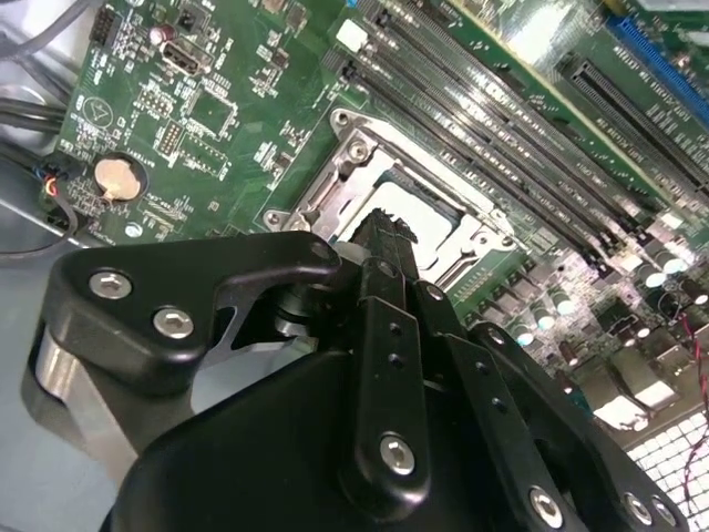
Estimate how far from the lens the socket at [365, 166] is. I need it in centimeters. Looks like 18.2 centimeters.
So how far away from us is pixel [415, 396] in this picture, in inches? Pixel [415, 396] sits about 3.0 inches away.
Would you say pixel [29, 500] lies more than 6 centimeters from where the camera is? Yes.
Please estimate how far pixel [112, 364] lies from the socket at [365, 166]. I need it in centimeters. approx 13.5 centimeters
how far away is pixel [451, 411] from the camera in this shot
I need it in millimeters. That's 85 millimeters.
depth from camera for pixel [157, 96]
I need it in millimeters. I'd say 178 millimeters.
